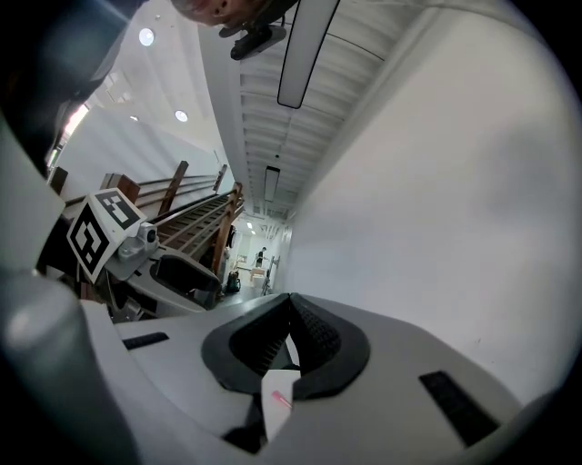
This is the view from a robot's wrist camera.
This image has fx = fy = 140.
the spot at (275, 121) z-depth ... 133.2 centimetres
depth reading for the spot at (352, 250) ... 74.4 centimetres
the spot at (413, 283) range from camera ... 34.6 centimetres
excess range of the spot at (282, 186) relative to the spot at (417, 247) ... 254.4 centimetres
